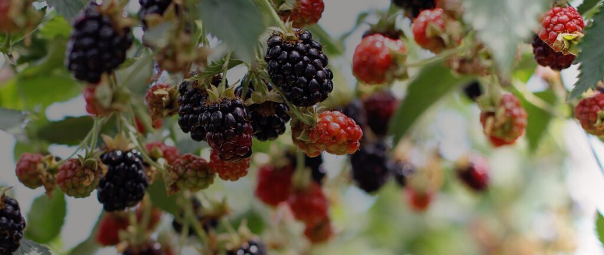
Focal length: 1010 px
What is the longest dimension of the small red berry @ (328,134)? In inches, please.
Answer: 0.9
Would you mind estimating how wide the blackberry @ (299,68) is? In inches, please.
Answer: 0.7
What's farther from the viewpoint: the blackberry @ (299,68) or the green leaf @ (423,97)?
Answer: green leaf
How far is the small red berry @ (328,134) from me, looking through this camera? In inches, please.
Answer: 12.4
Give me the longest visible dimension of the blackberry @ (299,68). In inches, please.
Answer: 1.0
